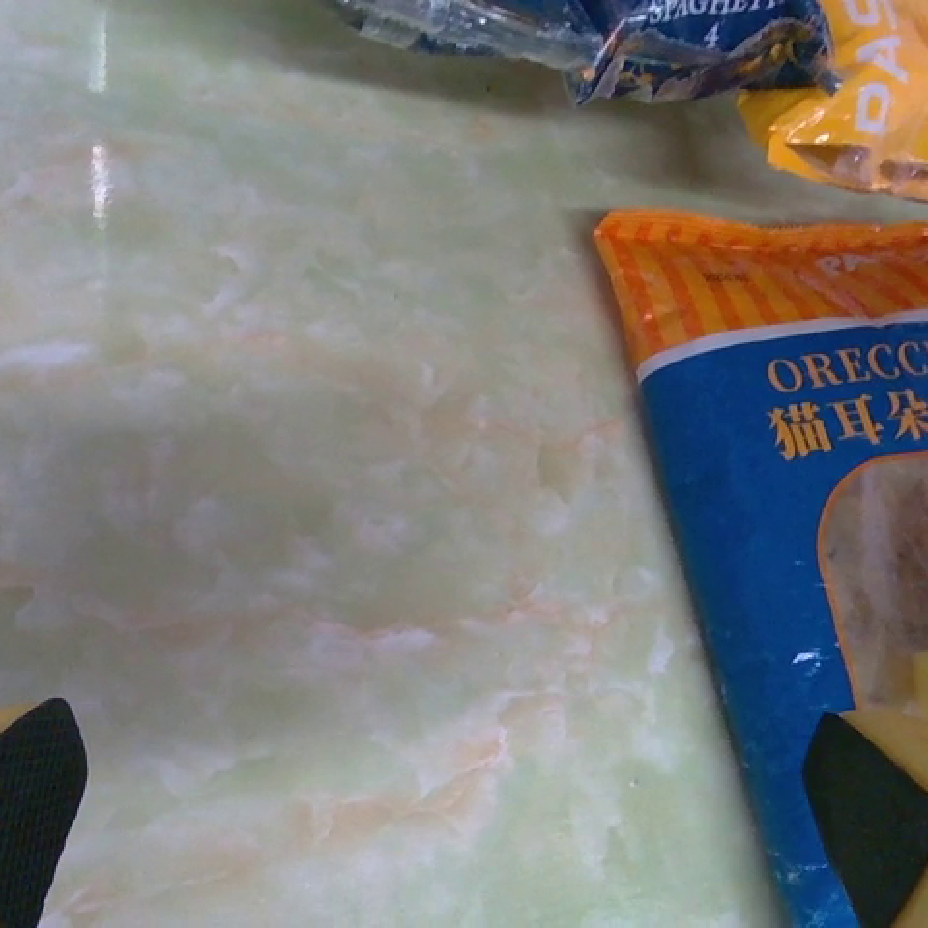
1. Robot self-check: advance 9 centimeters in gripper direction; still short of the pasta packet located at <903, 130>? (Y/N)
Y
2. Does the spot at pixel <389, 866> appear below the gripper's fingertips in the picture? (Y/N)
Y
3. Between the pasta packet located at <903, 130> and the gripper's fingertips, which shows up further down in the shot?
The gripper's fingertips
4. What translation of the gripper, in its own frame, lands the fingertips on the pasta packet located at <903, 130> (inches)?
Right by 5.2 inches, then up by 2.0 inches, then forward by 6.8 inches
